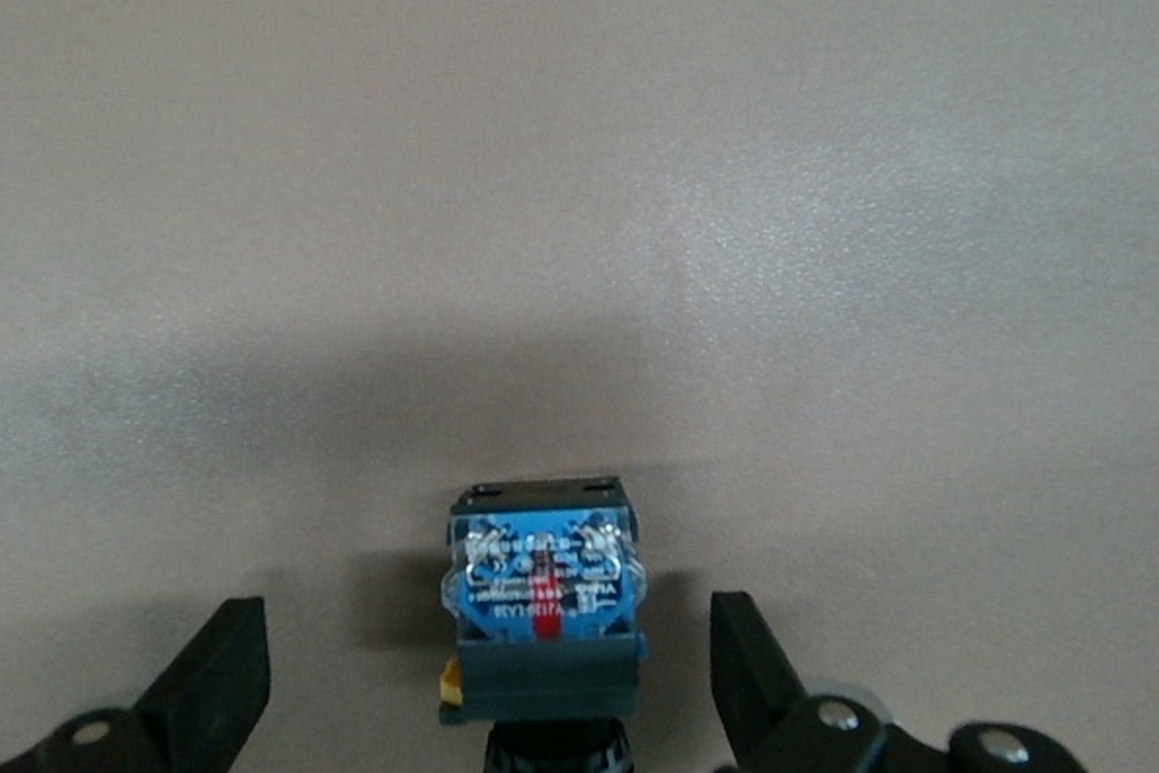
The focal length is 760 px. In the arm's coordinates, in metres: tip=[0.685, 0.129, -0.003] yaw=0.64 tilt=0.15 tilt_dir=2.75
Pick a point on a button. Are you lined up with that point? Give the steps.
Button: pixel (545, 615)
Spot straight below the gripper: (489, 607)
Offset right in the picture ≈ 0.015 m
Offset up in the picture ≈ 0.008 m
Picture right, in the arm's axes = (cos(yaw), sin(yaw)) = (cos(0.64), sin(0.64)) = (0.802, 0.597)
Picture up, in the arm's axes = (-sin(yaw), cos(yaw)) = (-0.597, 0.802)
Move = offset right × picture right + offset up × picture up = 0.015 × (0.802, 0.597) + 0.008 × (-0.597, 0.802) = (0.007, 0.015) m
Target = tip + move = (0.685, 0.129) + (0.007, 0.015) = (0.692, 0.144) m
Distance to move = √(0.007² + 0.015²) = 0.017 m
Lined up (within 0.02 m)? 0.017 < 0.02, so yes
